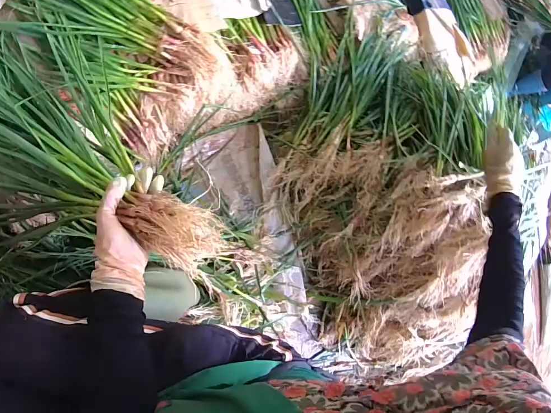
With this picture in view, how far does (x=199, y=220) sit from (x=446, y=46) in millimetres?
1040

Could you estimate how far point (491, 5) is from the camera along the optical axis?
1154mm

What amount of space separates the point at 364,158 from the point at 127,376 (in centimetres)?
62.7

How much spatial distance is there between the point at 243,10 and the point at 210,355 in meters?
0.725

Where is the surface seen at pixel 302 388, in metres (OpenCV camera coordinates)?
(0.030, 0.167, 0.281)

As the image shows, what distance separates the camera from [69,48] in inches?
18.64

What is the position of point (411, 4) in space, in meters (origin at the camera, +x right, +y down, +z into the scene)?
(0.485, -0.643, 0.935)

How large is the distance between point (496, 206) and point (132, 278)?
1.667ft

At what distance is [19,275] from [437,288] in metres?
0.830

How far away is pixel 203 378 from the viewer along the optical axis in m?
0.374

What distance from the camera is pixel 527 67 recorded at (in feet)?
4.786

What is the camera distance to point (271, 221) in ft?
2.714

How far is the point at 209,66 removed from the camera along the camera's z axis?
0.579m

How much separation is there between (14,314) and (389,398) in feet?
1.303

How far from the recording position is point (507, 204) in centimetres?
41.5

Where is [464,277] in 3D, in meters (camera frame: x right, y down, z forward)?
(0.395, 0.156, 0.625)

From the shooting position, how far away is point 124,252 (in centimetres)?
38.6

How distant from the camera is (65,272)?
0.546 metres
